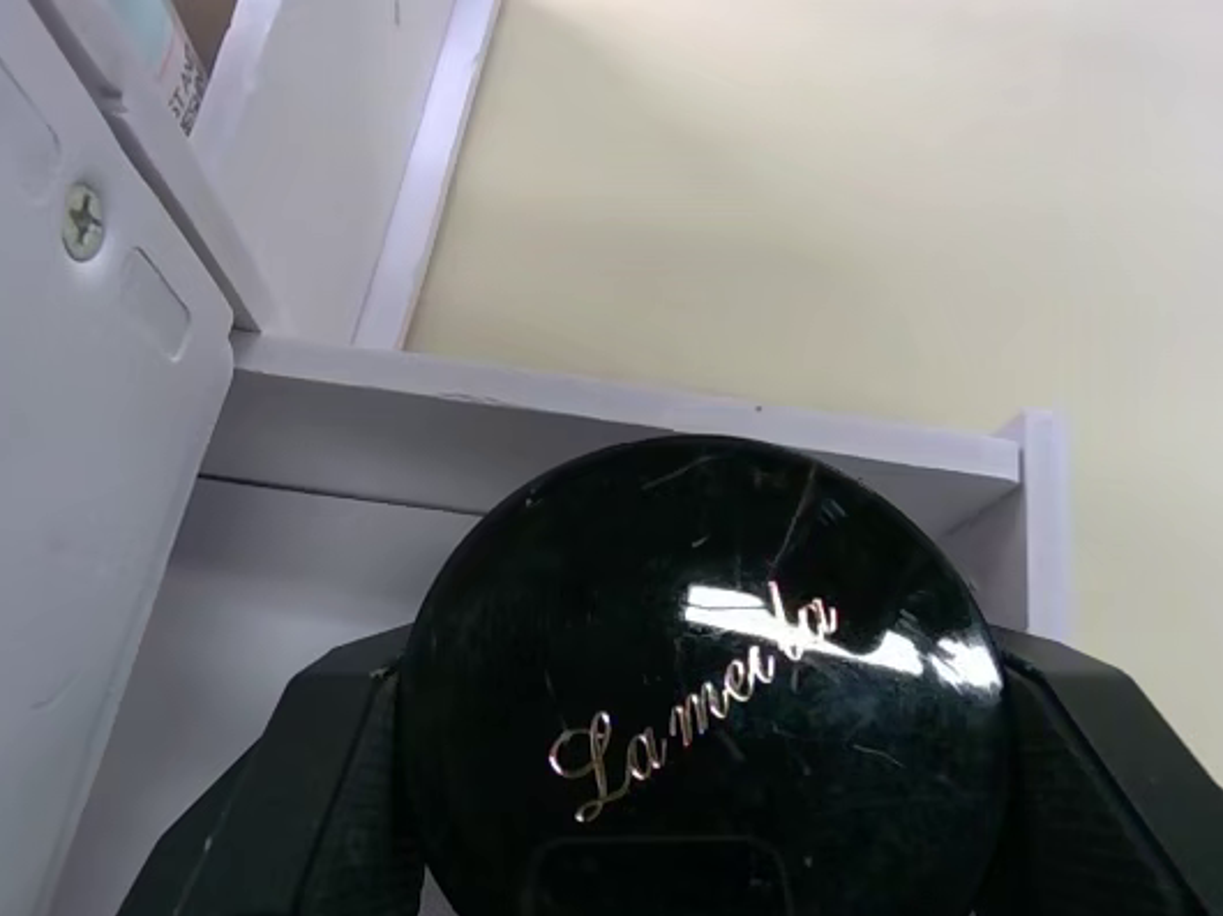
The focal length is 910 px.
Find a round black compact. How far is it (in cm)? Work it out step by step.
Position in the image: (700, 714)
Endpoints: (398, 739), (1007, 739)
Size in the image = 1007 − 398 = 609 px
Physical size ≈ 4.9 cm
Distance from the camera = focal length × physical size ÷ size in the image = 910 × 4.9 ÷ 609 = 7.3 cm
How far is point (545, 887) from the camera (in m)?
0.070
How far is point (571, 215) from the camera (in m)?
0.168
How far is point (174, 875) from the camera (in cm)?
5.8
